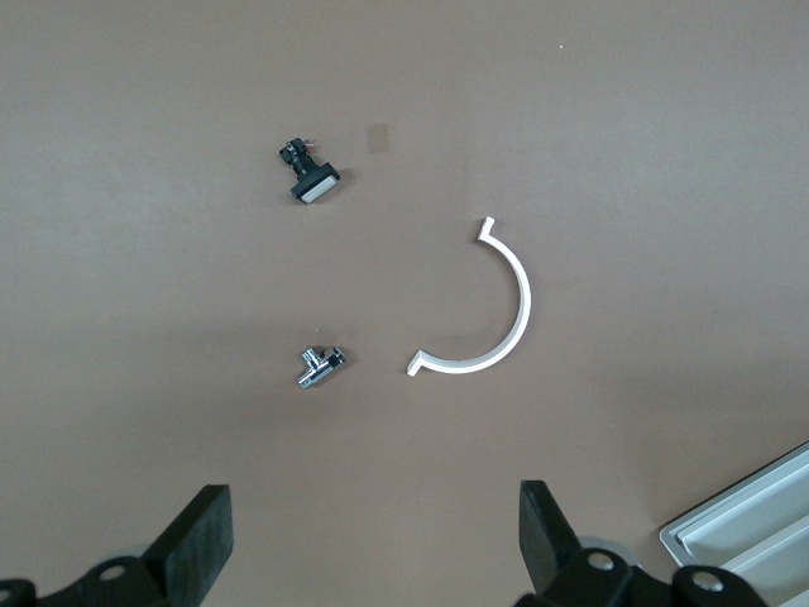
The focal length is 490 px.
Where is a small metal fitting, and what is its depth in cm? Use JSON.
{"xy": [324, 363], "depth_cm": 54.9}
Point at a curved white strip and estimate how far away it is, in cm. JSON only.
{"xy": [422, 359], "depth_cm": 54.4}
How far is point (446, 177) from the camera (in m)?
0.531
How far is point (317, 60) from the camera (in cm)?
51.7
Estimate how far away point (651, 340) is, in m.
0.551
